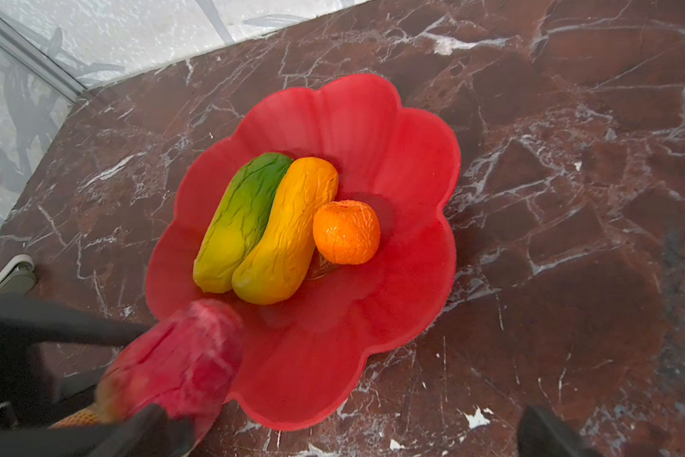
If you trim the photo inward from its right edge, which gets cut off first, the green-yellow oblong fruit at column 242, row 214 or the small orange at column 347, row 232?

The small orange.

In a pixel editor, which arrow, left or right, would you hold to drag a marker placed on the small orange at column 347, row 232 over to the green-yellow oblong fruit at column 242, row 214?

Left.

